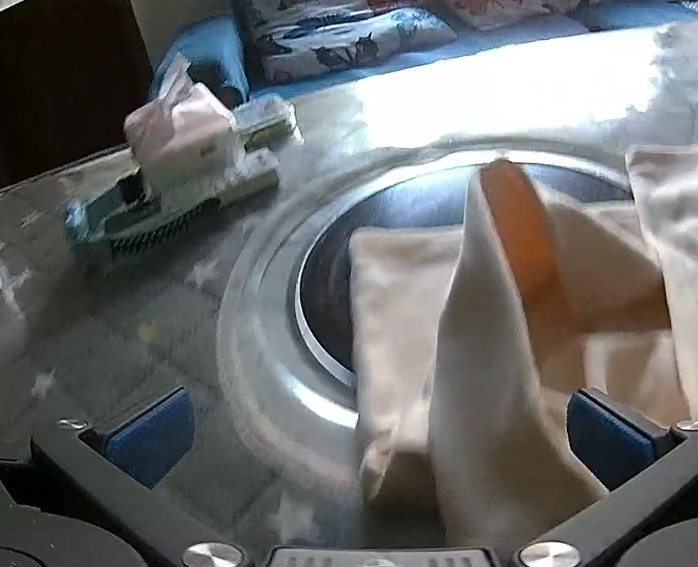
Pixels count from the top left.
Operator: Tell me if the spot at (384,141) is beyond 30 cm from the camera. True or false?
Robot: true
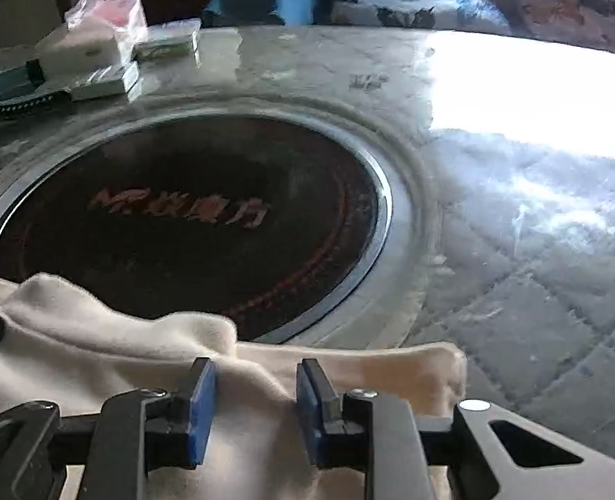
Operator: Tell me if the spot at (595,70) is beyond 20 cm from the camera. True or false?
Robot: true
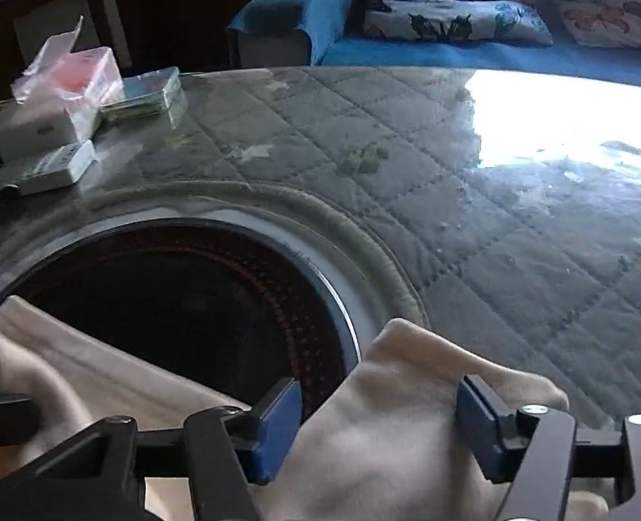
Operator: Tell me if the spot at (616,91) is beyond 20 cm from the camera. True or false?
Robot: true
